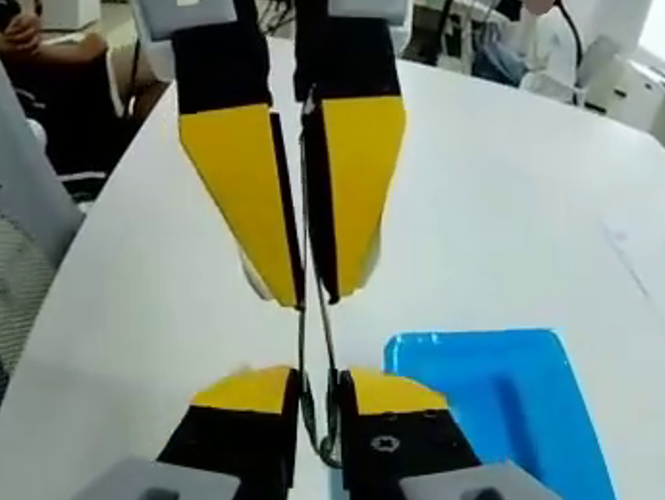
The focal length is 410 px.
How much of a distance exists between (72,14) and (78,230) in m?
3.268

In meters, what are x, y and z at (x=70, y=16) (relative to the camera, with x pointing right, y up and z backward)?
(-2.101, 1.753, -2.328)

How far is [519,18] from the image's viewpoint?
6.211 ft

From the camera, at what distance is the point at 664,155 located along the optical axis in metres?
0.790

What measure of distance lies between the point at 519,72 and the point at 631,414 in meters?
2.178

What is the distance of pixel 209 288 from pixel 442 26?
193.2 cm

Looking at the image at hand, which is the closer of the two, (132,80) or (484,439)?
(484,439)

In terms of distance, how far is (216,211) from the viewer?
0.336 metres

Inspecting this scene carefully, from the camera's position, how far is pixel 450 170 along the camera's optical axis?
1.524 ft

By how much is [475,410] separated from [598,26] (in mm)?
4297

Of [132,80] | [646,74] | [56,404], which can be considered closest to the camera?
[56,404]

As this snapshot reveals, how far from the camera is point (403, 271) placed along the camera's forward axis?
333mm

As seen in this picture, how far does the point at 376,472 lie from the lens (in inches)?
2.69

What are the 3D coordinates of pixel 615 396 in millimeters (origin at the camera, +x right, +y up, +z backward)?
(237, -136, -269)

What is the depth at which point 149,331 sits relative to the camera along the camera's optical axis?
244 millimetres

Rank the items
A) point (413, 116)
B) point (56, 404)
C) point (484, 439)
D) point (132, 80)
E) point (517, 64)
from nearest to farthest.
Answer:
point (56, 404) → point (484, 439) → point (413, 116) → point (132, 80) → point (517, 64)

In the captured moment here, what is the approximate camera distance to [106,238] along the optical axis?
0.935ft

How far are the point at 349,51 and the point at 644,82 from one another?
11.458ft

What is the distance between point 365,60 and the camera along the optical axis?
9.1 cm

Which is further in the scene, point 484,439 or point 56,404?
point 484,439

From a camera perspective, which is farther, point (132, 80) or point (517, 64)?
point (517, 64)

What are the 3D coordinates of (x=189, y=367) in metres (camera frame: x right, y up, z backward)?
(-0.087, -0.075, -0.235)

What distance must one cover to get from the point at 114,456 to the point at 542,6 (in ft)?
8.124
